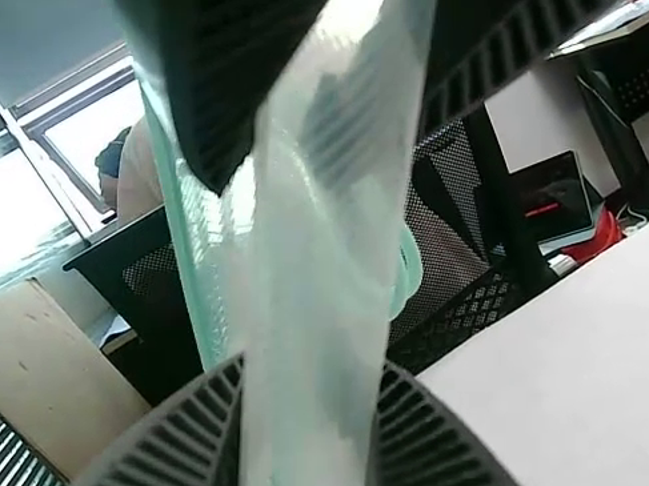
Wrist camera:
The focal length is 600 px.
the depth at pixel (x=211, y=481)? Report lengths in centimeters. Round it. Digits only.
10

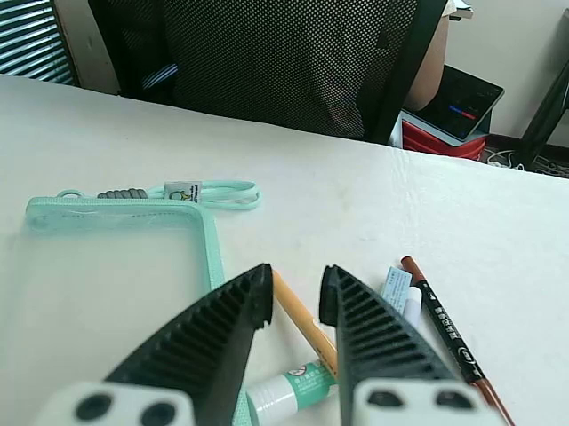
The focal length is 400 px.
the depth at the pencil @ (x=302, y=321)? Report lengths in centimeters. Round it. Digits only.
23

